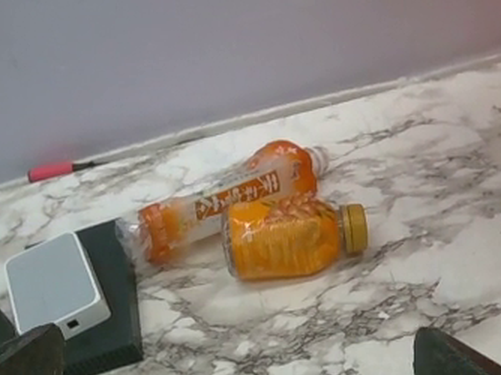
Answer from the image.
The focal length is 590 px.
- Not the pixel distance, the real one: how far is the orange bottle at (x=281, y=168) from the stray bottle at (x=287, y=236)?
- 87 millimetres
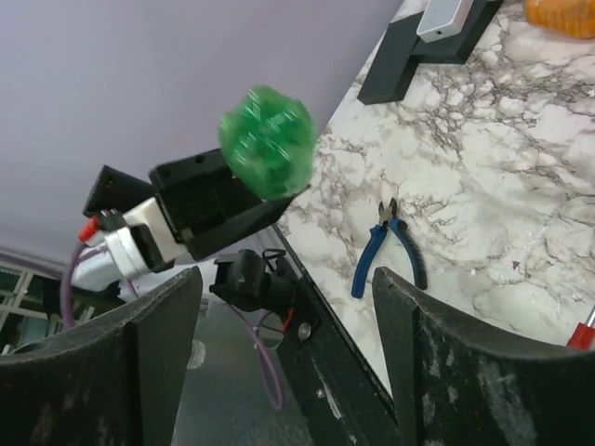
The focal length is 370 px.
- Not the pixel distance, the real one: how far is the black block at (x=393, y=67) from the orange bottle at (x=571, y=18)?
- 278 millimetres
